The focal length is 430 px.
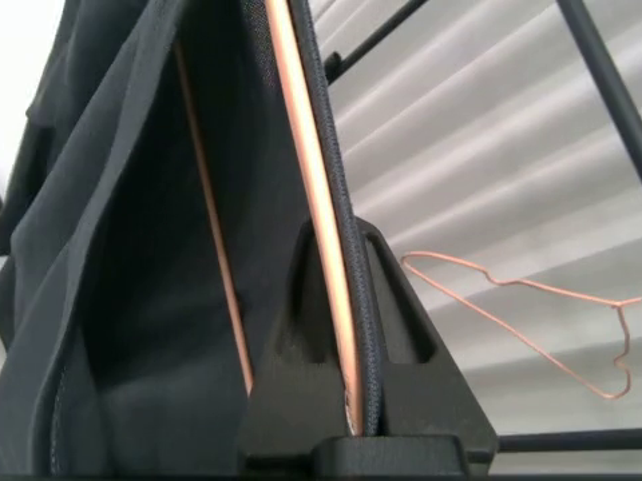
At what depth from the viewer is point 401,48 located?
1565 mm

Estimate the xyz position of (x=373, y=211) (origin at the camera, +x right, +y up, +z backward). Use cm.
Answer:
(18.6, 10.3, -156.4)

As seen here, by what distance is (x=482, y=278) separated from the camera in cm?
124.3

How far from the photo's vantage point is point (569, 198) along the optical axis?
3.611 feet

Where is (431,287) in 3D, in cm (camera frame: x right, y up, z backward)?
(33.7, -14.5, -135.1)

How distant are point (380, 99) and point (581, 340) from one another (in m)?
1.03

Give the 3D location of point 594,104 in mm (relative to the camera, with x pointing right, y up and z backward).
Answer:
(656, 326, -1065)

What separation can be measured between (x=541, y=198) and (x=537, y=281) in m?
0.21

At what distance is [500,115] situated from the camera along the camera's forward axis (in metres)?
1.26

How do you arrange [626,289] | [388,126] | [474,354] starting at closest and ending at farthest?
[626,289] < [474,354] < [388,126]

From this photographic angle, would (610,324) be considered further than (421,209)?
No

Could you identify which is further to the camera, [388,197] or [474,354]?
[388,197]

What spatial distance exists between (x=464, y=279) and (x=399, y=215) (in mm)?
326

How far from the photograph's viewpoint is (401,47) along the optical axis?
5.133 feet

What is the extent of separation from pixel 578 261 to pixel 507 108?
0.47 meters

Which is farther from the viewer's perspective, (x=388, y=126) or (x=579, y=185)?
(x=388, y=126)

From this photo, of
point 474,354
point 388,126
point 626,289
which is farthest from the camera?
point 388,126

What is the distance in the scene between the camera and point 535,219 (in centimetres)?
115.6

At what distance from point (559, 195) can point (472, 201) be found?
9.37 inches

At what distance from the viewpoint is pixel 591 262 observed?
41.08 inches

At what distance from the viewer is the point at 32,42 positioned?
121.4 centimetres

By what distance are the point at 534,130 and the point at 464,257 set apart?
39.2 centimetres

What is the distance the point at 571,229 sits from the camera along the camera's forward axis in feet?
3.57
